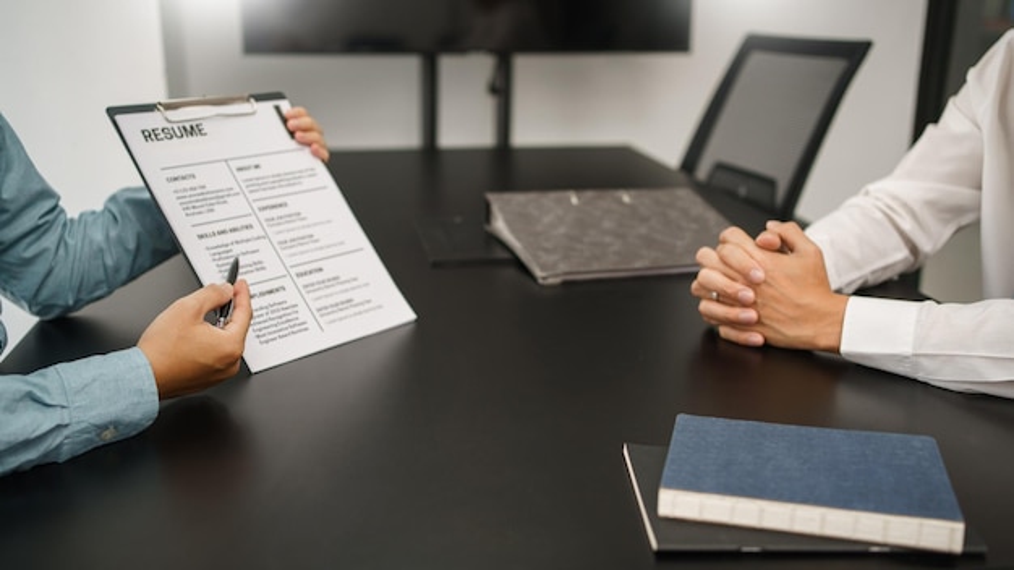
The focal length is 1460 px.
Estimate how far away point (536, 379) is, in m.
1.34
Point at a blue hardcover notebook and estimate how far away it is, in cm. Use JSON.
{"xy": [810, 483], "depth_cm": 109.4}
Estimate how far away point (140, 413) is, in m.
1.21
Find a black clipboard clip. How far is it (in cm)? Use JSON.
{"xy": [206, 107], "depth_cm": 146.6}
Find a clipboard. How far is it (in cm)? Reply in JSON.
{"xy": [263, 222], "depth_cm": 143.8}
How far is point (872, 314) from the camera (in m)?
1.41
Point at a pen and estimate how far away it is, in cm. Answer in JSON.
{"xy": [230, 282], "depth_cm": 135.7}
